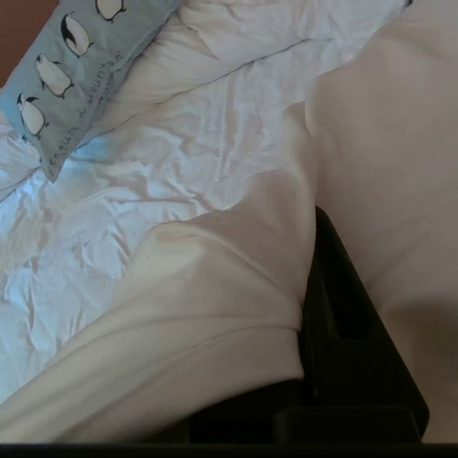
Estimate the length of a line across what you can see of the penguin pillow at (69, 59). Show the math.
Actual size ≈ 23.3 cm
Endpoints: (37, 36), (115, 91)
Size in pixels = √((115 - 37)² + (91 - 36)²) = 95 px
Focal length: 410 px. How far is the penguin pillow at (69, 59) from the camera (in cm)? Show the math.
Depth = focal length · actual size / size in pixels = 410 · 23.3 / 95 = 100.6 cm
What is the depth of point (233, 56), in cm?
96.4
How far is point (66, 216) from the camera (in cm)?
107.8
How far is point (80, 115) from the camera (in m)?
1.053
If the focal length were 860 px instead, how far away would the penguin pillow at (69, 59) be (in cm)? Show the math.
Depth = focal length · actual size / size in pixels = 860 · 23.3 / 95 = 210.9 cm
